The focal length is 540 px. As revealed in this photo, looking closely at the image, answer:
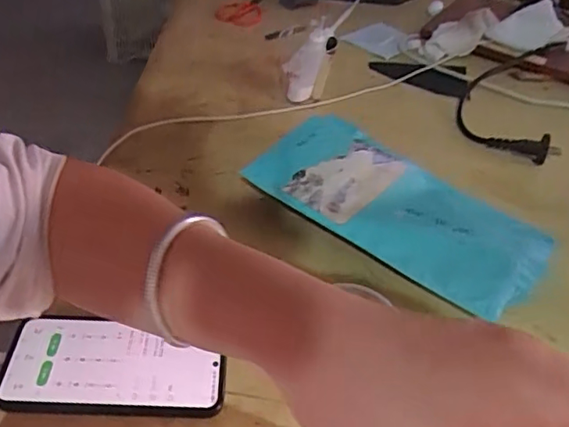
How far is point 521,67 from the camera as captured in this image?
743 mm

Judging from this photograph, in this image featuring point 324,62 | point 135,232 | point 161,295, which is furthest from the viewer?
point 324,62

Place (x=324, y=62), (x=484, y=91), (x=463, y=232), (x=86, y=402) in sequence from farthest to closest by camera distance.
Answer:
(x=484, y=91), (x=324, y=62), (x=463, y=232), (x=86, y=402)

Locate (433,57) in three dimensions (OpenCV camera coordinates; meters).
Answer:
(0.214, -0.225, 0.791)

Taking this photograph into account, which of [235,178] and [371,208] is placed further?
[235,178]

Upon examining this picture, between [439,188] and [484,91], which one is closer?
[439,188]

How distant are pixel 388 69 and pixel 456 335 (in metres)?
0.595

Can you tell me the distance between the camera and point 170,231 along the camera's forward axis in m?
0.268

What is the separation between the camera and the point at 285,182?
0.489 m

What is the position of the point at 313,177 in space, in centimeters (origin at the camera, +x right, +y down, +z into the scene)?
(2.7, -3.3, 49.7)

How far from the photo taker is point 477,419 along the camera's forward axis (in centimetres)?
16.3

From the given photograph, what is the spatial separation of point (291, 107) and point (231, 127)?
7.5 cm

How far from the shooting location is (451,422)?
166 millimetres

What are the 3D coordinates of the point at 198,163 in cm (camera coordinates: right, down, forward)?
(-9.3, -5.5, 57.5)

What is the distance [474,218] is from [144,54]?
1294mm

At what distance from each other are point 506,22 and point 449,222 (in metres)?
0.415

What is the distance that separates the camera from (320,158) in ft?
1.710

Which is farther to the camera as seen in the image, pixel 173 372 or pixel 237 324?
pixel 173 372

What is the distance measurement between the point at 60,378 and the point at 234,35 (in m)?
0.530

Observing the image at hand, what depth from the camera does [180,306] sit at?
0.243 meters

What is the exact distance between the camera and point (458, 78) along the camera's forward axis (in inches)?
29.93

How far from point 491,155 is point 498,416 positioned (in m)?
0.519

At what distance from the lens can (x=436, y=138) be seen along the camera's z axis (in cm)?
66.0
